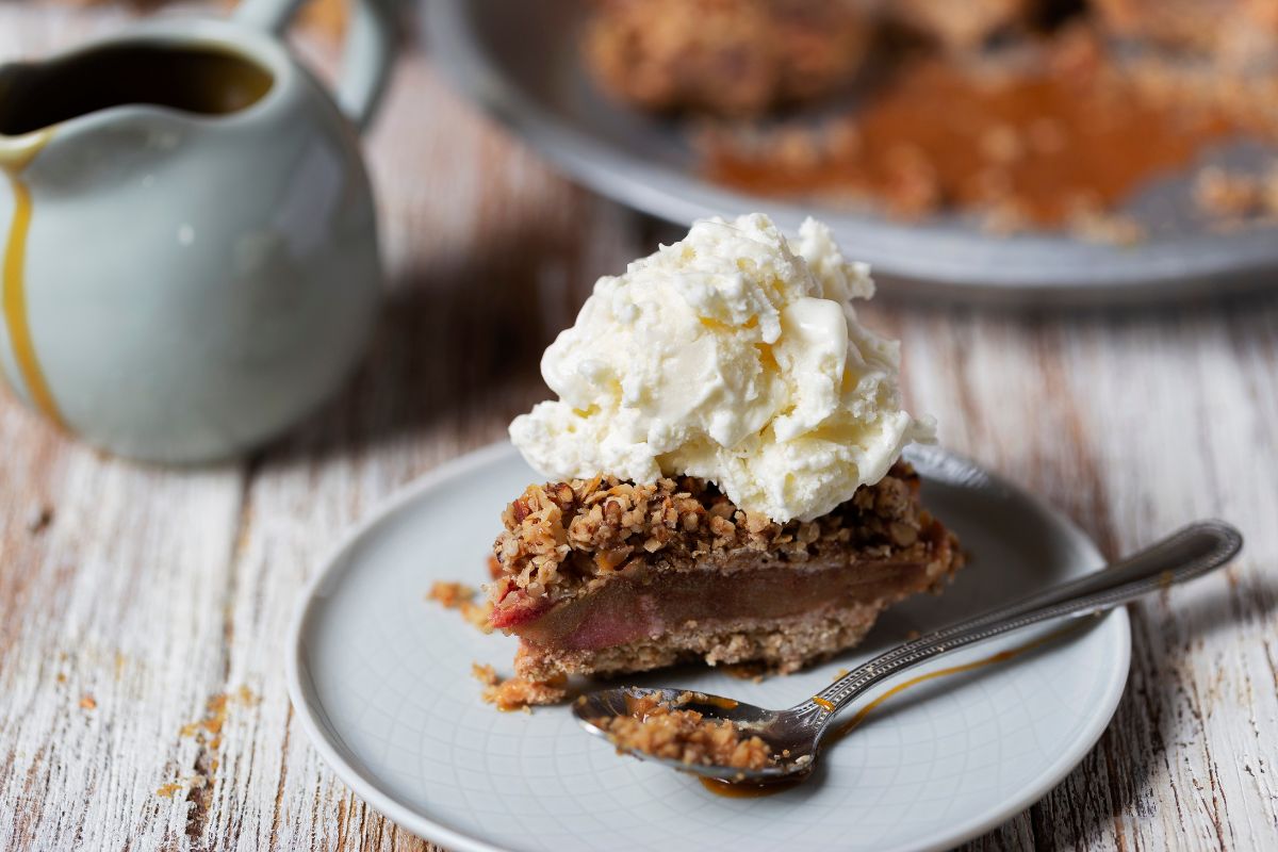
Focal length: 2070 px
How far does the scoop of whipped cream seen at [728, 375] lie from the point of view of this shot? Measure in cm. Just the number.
40.5
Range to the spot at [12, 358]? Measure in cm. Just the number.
48.6
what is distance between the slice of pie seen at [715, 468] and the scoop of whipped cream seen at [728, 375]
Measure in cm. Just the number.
2.0
